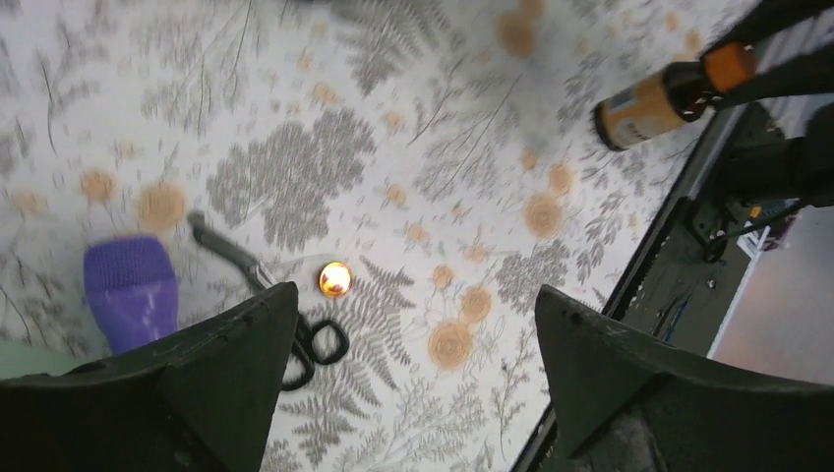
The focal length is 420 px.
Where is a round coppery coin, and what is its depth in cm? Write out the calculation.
Location: (335, 278)
Opposite edges: (333, 297), (337, 261)
Size in pixels = √((337 − 333)² + (297 − 261)²) = 36 px
Physical size ≈ 2.7 cm
Depth = focal length × physical size ÷ size in pixels = 420 × 2.7 ÷ 36 = 31.5 cm
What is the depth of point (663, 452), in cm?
7.0
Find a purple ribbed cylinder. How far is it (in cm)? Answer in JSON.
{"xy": [132, 291], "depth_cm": 23.6}
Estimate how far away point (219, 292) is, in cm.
29.4
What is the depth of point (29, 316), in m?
0.256
